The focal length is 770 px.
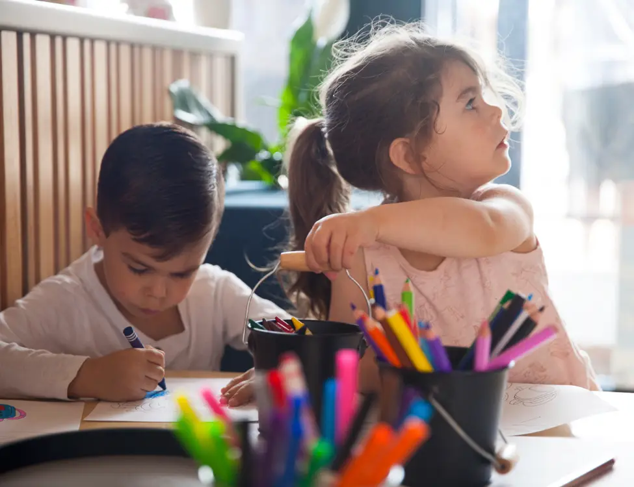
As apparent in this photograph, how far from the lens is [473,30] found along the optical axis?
2424 mm

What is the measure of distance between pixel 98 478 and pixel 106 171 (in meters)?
0.65

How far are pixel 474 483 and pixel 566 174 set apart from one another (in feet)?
6.57

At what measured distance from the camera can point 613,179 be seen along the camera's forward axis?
238 centimetres

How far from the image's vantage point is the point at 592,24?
2.32m

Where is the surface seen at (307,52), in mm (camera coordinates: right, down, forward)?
(-24, -507, 2037)

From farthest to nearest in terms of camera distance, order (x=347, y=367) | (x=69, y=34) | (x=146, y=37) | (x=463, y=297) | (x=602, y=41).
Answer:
(x=602, y=41) > (x=146, y=37) > (x=69, y=34) > (x=463, y=297) > (x=347, y=367)

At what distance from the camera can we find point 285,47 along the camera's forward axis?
276 centimetres

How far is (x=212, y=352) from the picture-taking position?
4.05 feet

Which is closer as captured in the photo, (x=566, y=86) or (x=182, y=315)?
(x=182, y=315)

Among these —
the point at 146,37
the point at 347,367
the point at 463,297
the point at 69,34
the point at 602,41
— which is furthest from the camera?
the point at 602,41

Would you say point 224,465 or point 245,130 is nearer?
point 224,465

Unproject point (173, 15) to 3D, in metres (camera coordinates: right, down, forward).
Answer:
(-0.33, -0.53, 1.80)

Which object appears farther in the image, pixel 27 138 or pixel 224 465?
pixel 27 138

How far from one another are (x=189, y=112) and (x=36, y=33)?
0.47m

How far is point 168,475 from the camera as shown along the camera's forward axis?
513mm

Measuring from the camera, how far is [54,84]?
124 cm

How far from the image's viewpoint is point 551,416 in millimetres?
768

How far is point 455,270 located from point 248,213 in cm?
52

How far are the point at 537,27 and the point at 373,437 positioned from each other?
2.25m

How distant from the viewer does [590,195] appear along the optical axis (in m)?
2.40

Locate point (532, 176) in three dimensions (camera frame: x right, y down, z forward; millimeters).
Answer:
(679, -210, 2428)

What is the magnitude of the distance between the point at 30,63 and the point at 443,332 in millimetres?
740
